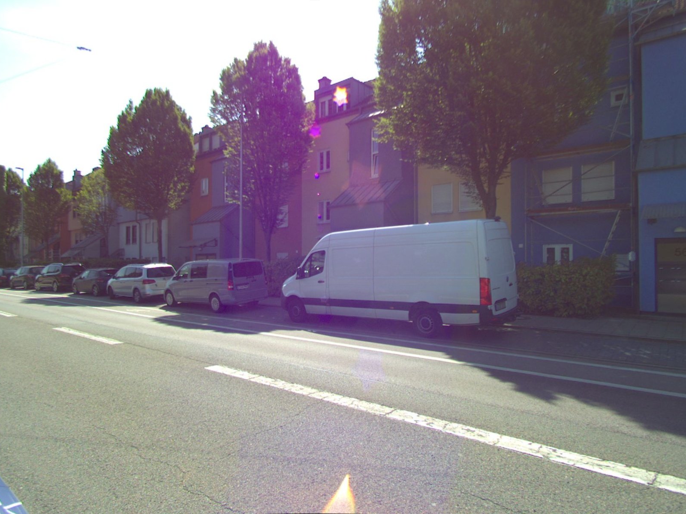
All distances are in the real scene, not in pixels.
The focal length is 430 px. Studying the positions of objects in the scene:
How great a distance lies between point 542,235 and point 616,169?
309cm

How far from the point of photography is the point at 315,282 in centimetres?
1217

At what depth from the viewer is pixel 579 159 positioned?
15582 millimetres

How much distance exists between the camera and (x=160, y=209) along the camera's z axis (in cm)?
2587

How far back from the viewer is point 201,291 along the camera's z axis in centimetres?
1580

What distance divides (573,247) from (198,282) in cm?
1387

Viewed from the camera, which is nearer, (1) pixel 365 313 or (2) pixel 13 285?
(1) pixel 365 313

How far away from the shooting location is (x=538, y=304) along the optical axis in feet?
41.0

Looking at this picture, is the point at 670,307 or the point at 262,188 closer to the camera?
the point at 670,307

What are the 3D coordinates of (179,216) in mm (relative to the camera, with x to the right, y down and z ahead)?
(-12399, -3000, 31680)

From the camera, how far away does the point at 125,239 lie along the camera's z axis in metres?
35.8

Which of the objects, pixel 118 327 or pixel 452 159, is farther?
pixel 452 159

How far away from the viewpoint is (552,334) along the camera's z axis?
10007 millimetres

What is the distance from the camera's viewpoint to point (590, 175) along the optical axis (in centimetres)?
1541

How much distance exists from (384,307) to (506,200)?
8895mm

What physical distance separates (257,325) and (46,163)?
38.5 meters

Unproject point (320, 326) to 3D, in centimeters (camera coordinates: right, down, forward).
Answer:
(-65, 195, 1229)

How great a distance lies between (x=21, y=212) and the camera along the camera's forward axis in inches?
1748

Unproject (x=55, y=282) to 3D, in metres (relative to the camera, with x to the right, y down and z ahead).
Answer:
(-17.77, 1.57, 25.37)

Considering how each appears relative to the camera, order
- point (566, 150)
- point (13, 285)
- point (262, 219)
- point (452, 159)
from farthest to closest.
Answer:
point (13, 285)
point (262, 219)
point (566, 150)
point (452, 159)

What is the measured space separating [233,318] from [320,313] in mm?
3850

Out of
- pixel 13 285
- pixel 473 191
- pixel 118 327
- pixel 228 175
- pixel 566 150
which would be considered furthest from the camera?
pixel 13 285

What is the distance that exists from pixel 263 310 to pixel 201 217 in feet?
54.9
